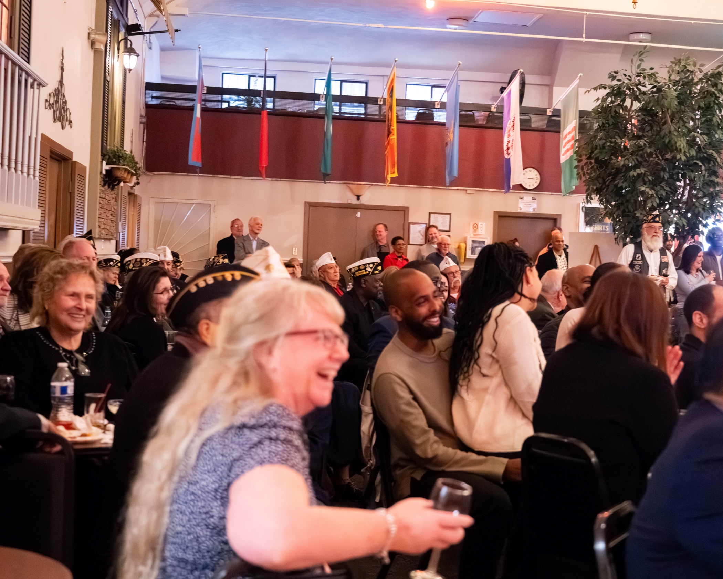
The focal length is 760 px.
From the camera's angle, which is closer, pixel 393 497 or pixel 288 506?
pixel 288 506

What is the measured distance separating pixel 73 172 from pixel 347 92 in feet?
32.0

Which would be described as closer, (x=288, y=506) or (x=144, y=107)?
(x=288, y=506)

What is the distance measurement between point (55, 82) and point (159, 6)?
3.07 meters

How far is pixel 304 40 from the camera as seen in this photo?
15047 mm

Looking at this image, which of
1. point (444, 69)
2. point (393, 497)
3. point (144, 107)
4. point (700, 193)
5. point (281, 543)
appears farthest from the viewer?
point (444, 69)

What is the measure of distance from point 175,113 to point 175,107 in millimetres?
110

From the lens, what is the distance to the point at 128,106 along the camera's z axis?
10945 mm

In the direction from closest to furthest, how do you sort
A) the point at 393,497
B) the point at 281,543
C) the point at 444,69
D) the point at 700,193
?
the point at 281,543 < the point at 393,497 < the point at 700,193 < the point at 444,69

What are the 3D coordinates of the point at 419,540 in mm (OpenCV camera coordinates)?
(100, 433, 1307)

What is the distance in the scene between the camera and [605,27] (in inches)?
532

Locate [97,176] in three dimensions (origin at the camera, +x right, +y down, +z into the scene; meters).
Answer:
(-3.04, -1.30, 8.70)

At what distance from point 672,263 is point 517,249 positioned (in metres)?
5.73

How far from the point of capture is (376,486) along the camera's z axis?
3445mm

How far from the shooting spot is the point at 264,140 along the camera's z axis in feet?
39.8

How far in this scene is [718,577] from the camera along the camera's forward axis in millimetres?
1592

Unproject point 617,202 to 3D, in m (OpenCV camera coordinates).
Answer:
(3.02, -1.03, 8.92)

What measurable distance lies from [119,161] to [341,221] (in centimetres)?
470

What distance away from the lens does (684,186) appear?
8.95 meters

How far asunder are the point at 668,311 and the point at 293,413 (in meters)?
1.72

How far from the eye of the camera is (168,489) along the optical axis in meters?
1.32

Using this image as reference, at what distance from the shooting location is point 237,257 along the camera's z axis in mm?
11820

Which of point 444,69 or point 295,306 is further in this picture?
point 444,69
